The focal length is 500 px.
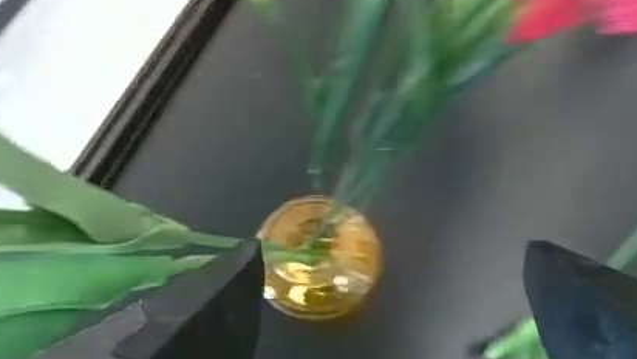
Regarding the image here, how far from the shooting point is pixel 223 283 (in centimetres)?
8.3

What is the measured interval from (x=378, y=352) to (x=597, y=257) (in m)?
0.169

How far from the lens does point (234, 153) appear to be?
1.275ft

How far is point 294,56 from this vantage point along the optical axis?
1.360ft

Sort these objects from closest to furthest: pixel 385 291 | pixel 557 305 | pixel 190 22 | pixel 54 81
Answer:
1. pixel 557 305
2. pixel 385 291
3. pixel 190 22
4. pixel 54 81

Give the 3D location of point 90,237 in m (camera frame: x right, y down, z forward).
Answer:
(-0.070, 0.018, 0.160)

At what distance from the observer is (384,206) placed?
365mm

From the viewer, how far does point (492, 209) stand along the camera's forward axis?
0.358m

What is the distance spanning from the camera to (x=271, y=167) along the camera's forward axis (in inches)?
15.06

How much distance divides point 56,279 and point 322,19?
0.333m

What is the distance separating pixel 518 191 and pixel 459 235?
0.188 ft

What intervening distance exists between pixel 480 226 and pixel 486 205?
0.69 inches

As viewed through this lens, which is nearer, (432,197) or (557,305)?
(557,305)

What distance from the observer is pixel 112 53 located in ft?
4.585

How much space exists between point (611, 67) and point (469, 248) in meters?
0.199

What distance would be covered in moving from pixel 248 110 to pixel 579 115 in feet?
0.859

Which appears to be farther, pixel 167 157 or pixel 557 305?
pixel 167 157

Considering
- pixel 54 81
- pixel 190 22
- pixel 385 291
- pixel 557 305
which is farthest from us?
pixel 54 81

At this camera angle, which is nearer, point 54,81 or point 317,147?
point 317,147

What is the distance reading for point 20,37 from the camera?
143.8cm

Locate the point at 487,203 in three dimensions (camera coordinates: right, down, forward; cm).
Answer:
(12.5, 1.7, 36.1)

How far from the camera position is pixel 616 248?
1.124 feet

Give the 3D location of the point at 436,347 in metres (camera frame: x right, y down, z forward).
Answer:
(0.079, 0.112, 0.330)
